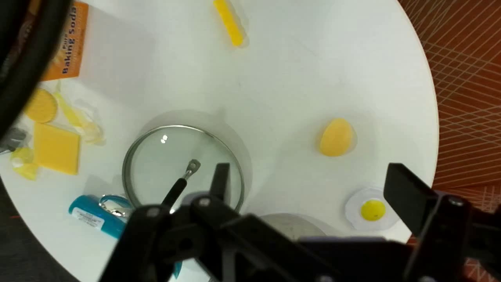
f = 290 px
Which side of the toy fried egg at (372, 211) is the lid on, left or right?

left

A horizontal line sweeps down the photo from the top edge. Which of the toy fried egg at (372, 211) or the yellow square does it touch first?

the yellow square

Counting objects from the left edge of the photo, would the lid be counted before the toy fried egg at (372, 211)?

yes

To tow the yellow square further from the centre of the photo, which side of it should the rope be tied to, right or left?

left

